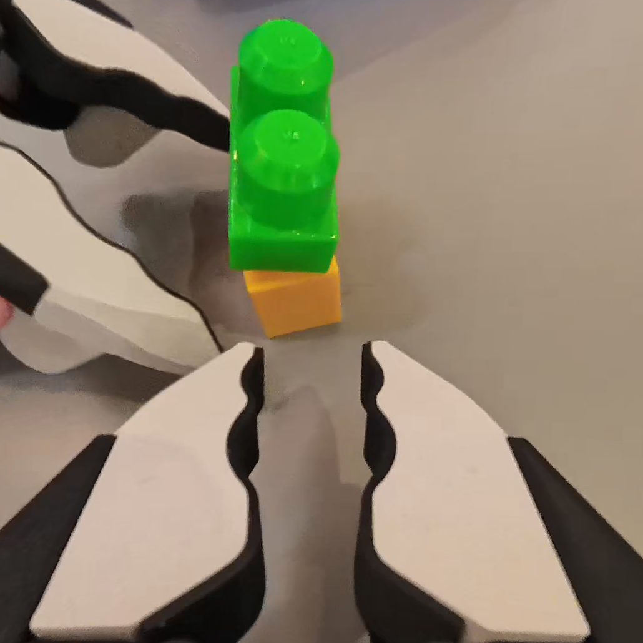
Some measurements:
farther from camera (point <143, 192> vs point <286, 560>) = point <143, 192>
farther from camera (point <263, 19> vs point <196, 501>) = point <263, 19>
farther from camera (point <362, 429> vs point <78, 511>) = point <362, 429>
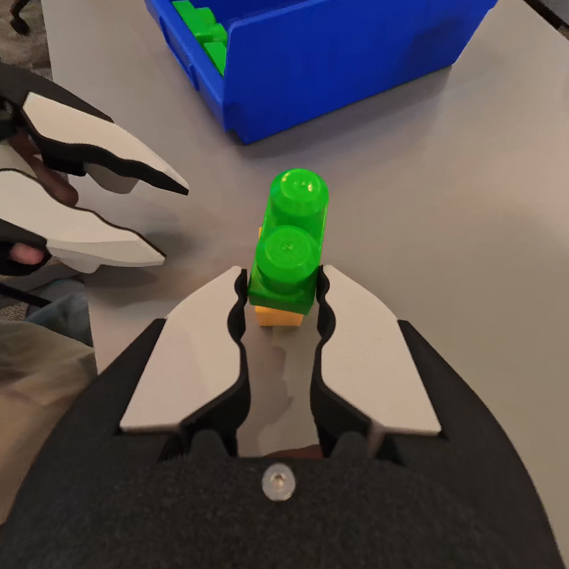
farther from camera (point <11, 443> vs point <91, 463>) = point <11, 443>
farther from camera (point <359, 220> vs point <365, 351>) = point <359, 220>
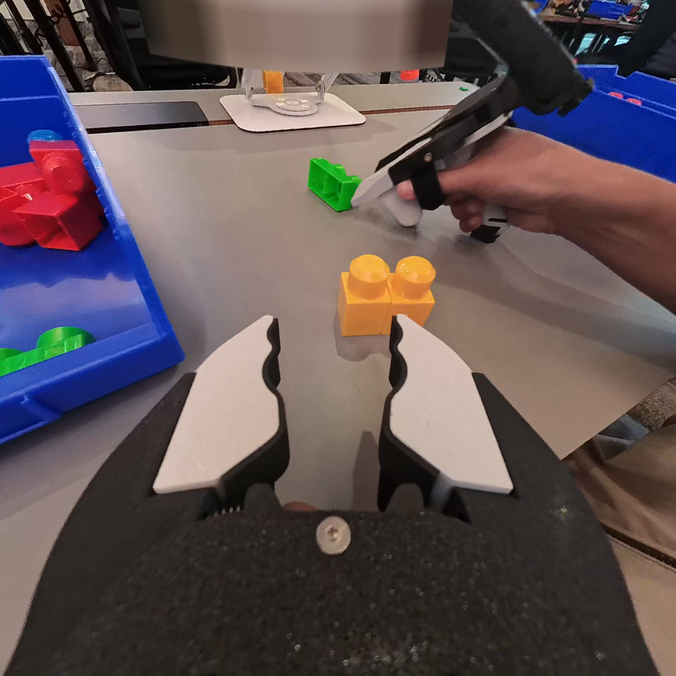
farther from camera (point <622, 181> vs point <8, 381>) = point <622, 181>
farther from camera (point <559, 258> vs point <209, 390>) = point <559, 258>
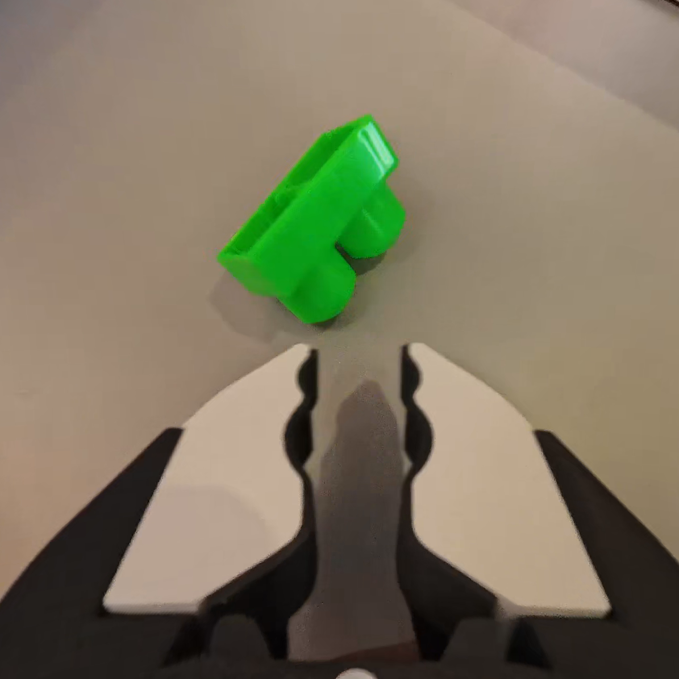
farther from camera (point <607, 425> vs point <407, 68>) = point <407, 68>
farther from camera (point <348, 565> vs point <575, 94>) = point <575, 94>
